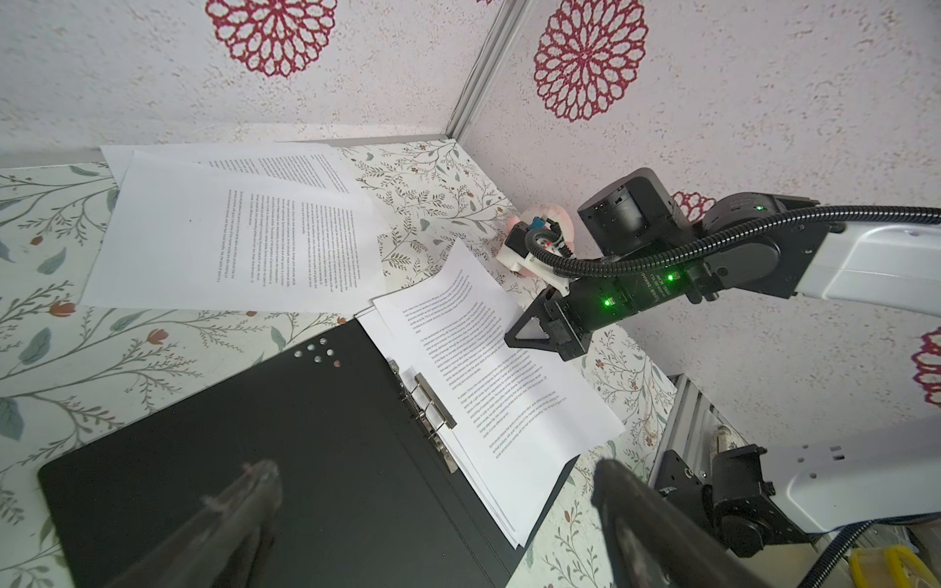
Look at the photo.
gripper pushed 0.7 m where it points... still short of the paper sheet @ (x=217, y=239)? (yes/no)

No

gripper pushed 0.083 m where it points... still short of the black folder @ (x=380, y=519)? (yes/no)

Yes

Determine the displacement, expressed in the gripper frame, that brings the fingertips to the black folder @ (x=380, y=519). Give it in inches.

Left: 2.2 in, down: 9.0 in and forward: 4.9 in

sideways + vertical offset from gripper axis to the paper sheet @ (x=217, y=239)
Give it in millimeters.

Left: 263 mm and down: 35 mm

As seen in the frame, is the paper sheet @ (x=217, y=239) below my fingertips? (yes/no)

No

